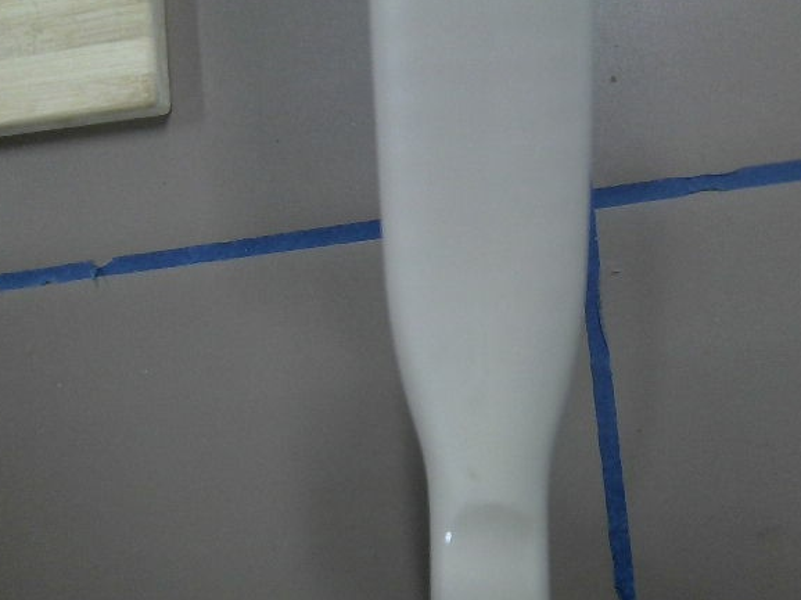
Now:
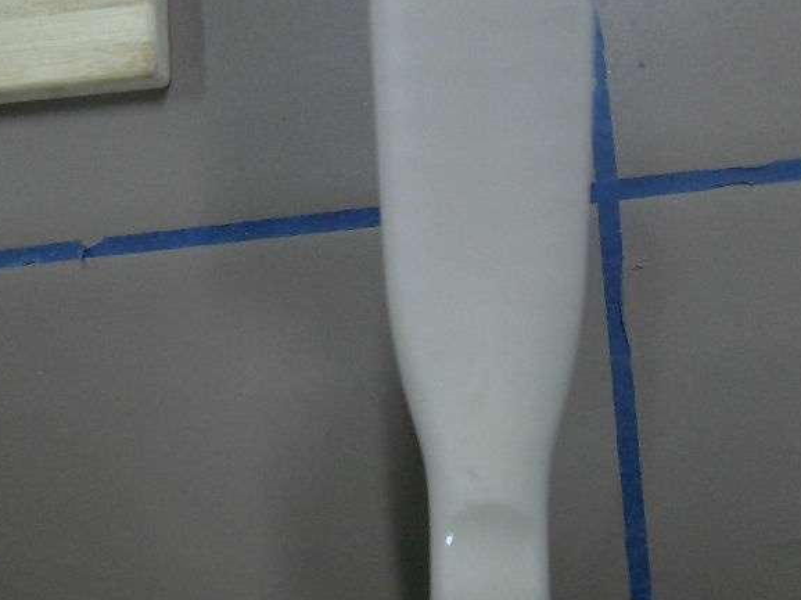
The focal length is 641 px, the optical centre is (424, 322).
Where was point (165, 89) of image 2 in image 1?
[166, 116]
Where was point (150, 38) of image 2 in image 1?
[150, 69]
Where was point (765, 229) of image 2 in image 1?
[736, 233]
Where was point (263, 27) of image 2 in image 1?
[256, 54]
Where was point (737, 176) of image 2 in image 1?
[708, 183]
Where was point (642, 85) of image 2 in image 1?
[615, 98]
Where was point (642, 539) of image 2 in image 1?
[625, 530]
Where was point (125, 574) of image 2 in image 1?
[143, 570]
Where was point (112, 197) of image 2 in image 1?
[121, 219]
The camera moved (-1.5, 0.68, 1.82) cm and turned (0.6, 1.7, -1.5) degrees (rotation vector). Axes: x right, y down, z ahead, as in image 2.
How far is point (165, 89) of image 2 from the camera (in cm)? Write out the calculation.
Match in image 1: (166, 116)
Lens distortion: small
Corrected for the turn = (166, 116) rotated by (-0.6, -1.7, 1.5) degrees = (150, 114)
Shift in y = 114 - 89 = 25 px
Pixels from centre = 114 - 322 = -208 px
Depth = (focal length * move down - pixels from centre * move ahead) / shift = (641 * 0.68 - (-208) * 1.82) / 25 = (435.88 - (-378.56)) / 25 = 814.44 / 25 = 32.6 cm
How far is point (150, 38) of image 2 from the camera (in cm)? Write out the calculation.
Match in image 1: (150, 69)
Lens distortion: small
Corrected for the turn = (150, 69) rotated by (-0.6, -1.7, 1.5) degrees = (135, 66)
Shift in y = 66 - 38 = 28 px
Pixels from centre = 66 - 322 = -256 px
Depth = (focal length * move down - pixels from centre * move ahead) / shift = (641 * 0.68 - (-256) * 1.82) / 28 = (435.88 - (-465.92)) / 28 = 901.8 / 28 = 32.2 cm
